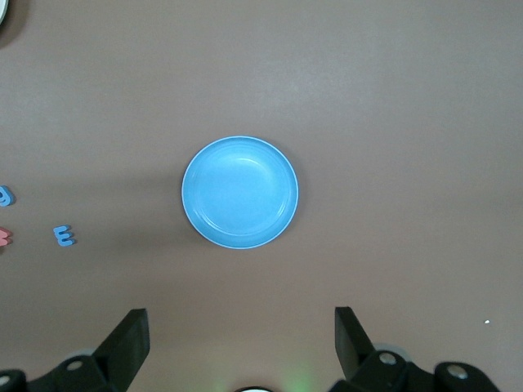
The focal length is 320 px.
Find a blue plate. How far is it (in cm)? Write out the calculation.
Pixel: (240, 183)
Opposite edges: (182, 192), (297, 192)
Size in the image = 297 - 182 = 115 px
True size ≈ 19.6 cm
Distance = focal length * true size / size in the image = 320 * 19.6 / 115 = 54.5 cm
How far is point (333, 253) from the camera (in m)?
0.59
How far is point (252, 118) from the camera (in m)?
0.53
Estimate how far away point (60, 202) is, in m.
0.55
